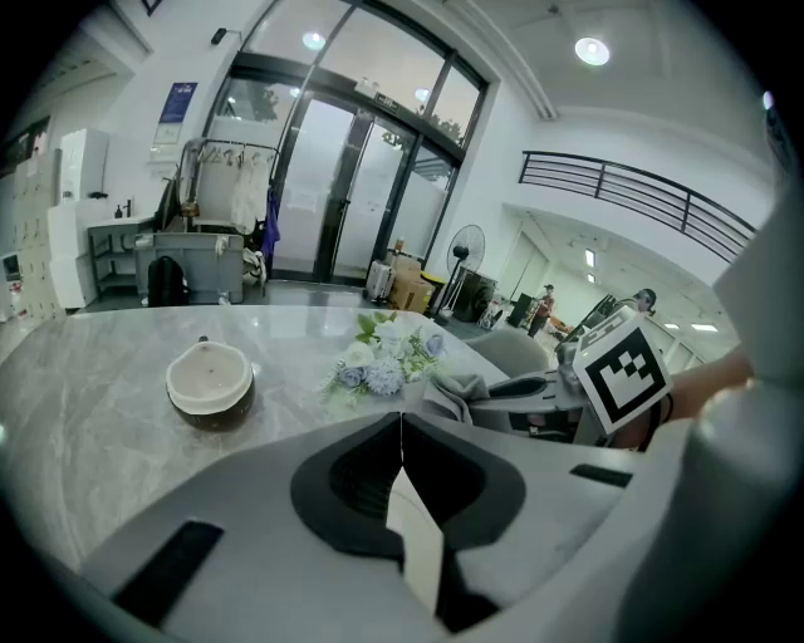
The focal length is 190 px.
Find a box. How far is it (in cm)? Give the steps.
Pixel: (411, 293)
Endpoints: (392, 286), (430, 299)
Size in the image = √((430 − 392)² + (299 − 286)²) = 40 px
True size ≈ 56.9 cm
Depth = focal length × true size / size in the image = 190 × 56.9 / 40 = 270.3 cm
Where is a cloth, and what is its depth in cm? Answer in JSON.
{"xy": [445, 398], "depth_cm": 20.0}
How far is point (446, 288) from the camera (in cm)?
269.6
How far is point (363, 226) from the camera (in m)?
2.496
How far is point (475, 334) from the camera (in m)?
2.828
